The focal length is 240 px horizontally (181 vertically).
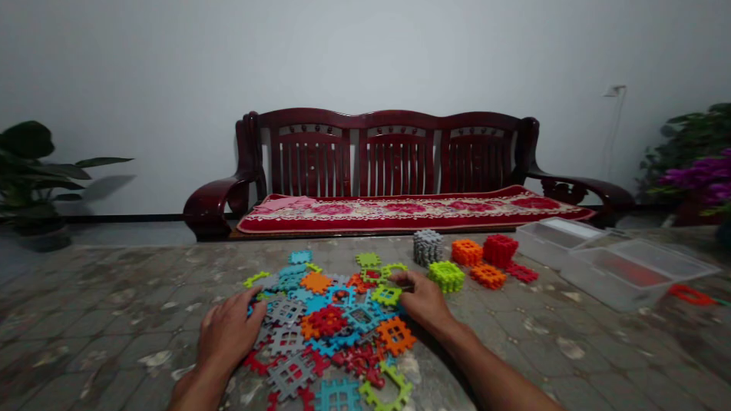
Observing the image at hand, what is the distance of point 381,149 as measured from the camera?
1.41 meters

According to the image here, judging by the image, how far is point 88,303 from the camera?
44.8 centimetres

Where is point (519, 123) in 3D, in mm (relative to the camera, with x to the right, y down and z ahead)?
(938, -665, 1439)

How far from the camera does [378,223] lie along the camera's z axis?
1005 millimetres

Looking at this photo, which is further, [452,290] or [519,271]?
[519,271]

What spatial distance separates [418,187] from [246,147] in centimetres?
104.5

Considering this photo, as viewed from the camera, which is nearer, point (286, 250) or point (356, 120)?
point (286, 250)

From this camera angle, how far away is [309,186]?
1.39 metres

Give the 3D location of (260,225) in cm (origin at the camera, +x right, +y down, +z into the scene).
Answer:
(-41.6, 9.9, 95.8)

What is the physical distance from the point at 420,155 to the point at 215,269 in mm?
1263

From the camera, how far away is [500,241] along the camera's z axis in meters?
0.57

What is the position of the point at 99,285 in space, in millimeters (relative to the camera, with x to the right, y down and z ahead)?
(-530, 210, 491)

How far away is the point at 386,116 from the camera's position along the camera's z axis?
134.3 cm

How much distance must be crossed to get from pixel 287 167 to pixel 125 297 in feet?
3.33

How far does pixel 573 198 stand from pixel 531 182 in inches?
10.29

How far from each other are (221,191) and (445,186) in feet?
4.03

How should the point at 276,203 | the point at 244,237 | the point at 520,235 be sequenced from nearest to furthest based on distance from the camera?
the point at 520,235
the point at 244,237
the point at 276,203

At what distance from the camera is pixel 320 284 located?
1.575 ft

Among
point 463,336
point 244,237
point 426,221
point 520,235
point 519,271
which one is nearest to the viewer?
point 463,336

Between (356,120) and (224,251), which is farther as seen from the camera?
(356,120)

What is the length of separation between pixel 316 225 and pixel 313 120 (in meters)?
0.80

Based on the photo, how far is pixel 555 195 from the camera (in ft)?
4.54

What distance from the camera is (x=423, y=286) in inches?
16.47
